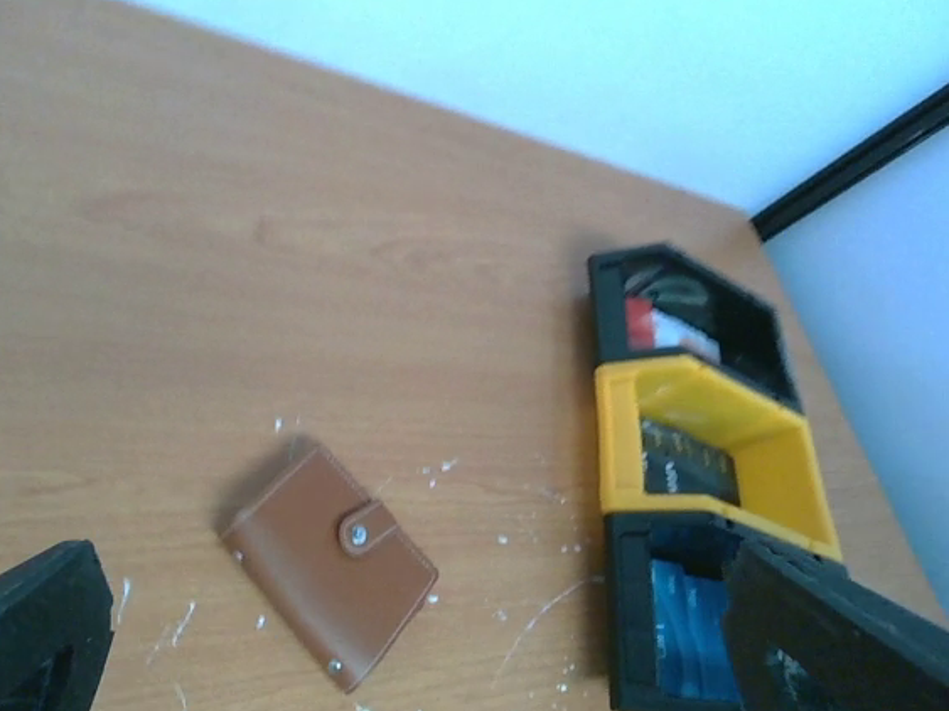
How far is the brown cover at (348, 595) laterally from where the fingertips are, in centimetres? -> 3.3 cm left
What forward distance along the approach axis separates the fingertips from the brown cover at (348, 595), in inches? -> 7.2 in
